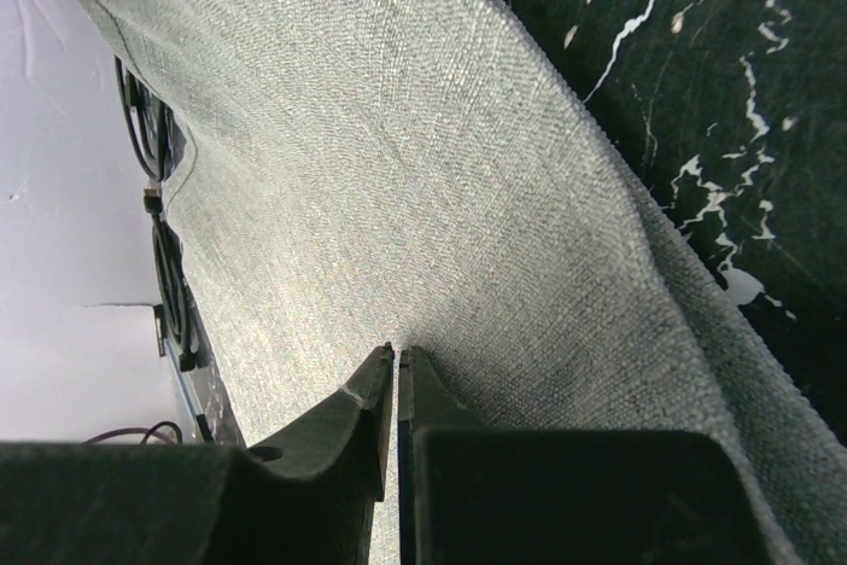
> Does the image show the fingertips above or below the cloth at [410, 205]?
below
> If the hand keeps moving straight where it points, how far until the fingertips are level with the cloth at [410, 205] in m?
0.020
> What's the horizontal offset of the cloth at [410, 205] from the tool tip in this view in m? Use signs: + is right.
+0.006
